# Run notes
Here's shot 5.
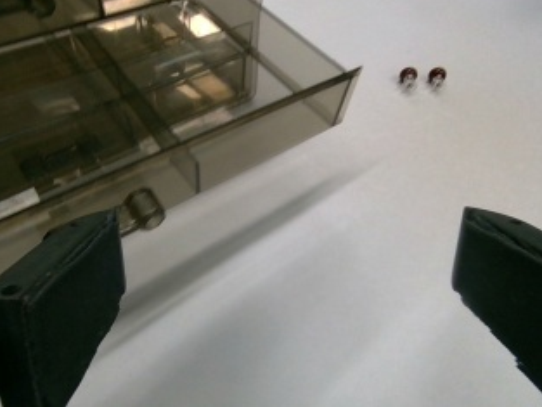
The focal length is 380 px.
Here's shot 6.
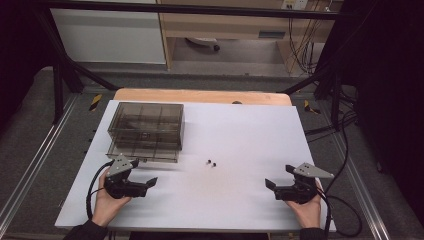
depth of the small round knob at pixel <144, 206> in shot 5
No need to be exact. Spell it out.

Eleven centimetres

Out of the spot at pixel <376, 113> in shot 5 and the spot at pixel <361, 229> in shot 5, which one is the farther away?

The spot at pixel <376, 113> in shot 5

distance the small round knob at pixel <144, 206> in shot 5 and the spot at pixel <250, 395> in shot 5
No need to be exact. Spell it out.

Eight centimetres

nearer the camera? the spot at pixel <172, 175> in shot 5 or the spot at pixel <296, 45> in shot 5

The spot at pixel <172, 175> in shot 5

